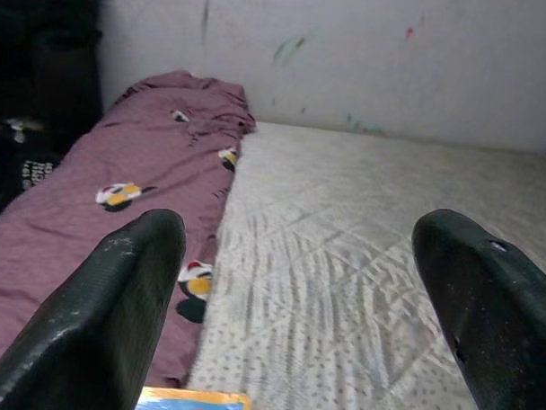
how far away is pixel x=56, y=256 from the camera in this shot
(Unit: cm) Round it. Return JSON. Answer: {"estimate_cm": 63}
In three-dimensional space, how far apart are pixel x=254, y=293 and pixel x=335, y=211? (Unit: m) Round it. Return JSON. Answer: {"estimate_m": 0.35}
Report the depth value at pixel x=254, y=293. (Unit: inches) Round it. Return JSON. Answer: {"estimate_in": 25}
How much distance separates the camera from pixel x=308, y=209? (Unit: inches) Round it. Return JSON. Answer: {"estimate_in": 35}
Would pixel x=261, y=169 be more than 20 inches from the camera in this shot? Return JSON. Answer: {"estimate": true}
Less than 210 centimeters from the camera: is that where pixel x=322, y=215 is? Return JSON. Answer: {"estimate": true}
